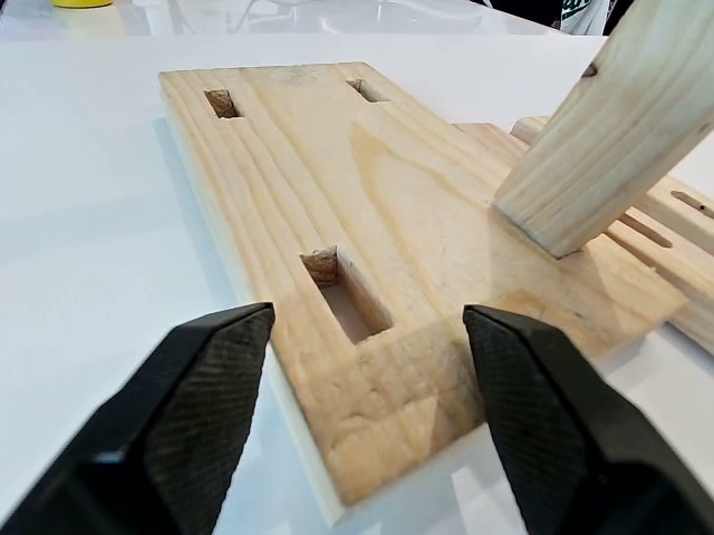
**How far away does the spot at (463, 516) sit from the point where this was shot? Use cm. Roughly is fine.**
11

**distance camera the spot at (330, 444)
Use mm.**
81

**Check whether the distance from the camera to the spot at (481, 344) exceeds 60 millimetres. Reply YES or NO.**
YES

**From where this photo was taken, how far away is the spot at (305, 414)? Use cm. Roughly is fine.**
9

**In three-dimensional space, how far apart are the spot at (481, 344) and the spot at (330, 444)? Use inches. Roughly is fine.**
2

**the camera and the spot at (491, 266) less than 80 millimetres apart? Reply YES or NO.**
NO

